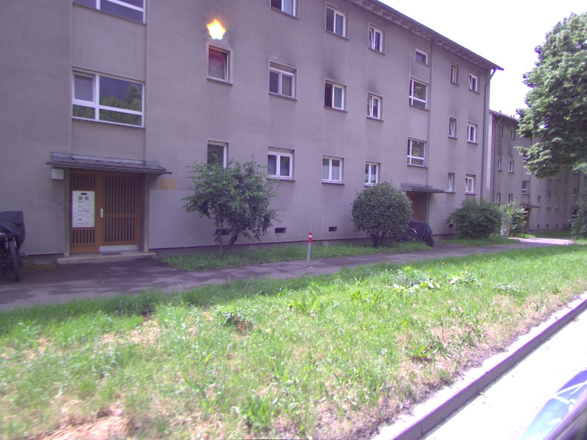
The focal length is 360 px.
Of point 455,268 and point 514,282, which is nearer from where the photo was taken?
point 514,282

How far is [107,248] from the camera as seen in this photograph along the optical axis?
9691 mm

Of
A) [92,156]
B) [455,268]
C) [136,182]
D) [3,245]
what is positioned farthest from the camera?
[136,182]

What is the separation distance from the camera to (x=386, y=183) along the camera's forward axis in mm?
13225

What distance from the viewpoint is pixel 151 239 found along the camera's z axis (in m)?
9.90

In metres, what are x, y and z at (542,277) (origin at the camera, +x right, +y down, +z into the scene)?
(5.10, 1.14, 7.82)

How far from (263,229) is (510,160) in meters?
29.3

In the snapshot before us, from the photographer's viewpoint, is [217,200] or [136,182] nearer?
[217,200]

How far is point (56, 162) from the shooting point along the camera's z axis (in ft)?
25.7

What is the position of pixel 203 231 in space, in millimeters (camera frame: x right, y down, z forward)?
(-2746, 347, 10882)

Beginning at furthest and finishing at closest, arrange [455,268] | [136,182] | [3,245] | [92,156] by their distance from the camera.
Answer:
[136,182] → [92,156] → [455,268] → [3,245]

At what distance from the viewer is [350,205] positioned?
14.8 meters

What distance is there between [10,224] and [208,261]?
12.9ft

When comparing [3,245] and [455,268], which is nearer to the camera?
[3,245]

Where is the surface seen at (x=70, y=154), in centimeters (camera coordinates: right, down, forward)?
(-546, -155, 858)

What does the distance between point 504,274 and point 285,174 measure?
7346 mm

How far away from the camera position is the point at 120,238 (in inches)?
389

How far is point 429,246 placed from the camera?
14102 mm

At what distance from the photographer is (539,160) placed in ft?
85.9

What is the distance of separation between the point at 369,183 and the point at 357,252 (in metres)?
5.05

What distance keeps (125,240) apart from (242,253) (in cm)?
335

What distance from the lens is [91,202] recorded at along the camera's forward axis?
31.5ft

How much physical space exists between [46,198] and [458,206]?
59.5 ft
